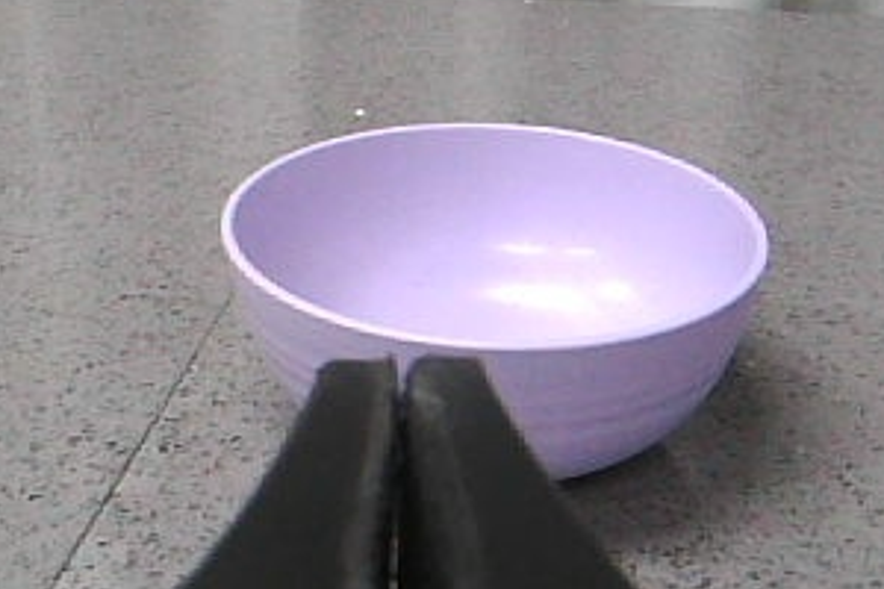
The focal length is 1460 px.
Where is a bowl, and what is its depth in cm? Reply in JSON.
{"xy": [496, 281], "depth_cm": 41.3}
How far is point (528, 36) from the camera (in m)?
0.714
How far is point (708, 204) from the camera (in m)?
0.383
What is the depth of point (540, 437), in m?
0.311
